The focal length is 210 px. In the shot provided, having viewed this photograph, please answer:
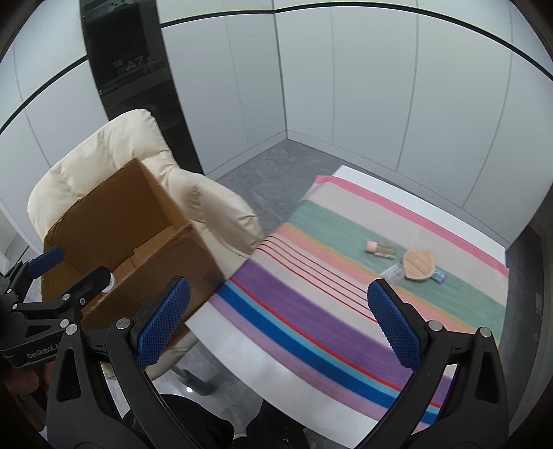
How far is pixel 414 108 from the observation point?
788mm

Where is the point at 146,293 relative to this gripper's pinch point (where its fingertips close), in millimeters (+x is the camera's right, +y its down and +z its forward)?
(-169, 60, 93)

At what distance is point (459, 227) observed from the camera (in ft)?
1.232

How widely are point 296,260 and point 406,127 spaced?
98.3cm

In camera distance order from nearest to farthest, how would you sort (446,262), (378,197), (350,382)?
(350,382), (446,262), (378,197)

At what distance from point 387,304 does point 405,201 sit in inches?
18.02

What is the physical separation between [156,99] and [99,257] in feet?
2.666

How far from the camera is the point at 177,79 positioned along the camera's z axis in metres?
0.814

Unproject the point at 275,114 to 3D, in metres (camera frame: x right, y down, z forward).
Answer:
(-0.015, -0.745, 1.416)

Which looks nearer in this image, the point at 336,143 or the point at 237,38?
the point at 237,38

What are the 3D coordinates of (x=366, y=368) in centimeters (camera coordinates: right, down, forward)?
(13.2, 22.3, 23.7)

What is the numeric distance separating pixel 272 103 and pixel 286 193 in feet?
2.262

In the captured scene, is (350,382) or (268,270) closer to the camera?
(350,382)

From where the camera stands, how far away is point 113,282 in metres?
0.388

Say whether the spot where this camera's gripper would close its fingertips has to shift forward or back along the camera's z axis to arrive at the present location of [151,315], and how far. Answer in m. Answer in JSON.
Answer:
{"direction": "back", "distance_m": 0.060}

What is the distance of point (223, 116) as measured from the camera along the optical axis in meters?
1.136

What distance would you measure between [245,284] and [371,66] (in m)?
1.128

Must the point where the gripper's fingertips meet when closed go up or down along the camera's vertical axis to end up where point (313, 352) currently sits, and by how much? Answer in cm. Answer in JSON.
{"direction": "down", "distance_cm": 16.5}

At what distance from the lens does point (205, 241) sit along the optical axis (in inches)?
19.23

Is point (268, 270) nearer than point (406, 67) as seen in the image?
Yes

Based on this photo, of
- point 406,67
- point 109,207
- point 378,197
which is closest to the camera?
point 109,207

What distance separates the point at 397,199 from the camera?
0.456 meters

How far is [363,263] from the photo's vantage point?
0.360 meters

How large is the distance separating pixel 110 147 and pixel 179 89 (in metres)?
0.597

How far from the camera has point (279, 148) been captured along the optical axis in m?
1.536

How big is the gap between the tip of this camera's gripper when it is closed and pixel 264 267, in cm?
25.2

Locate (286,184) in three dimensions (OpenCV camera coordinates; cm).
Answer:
(5.1, -19.5, 124.5)
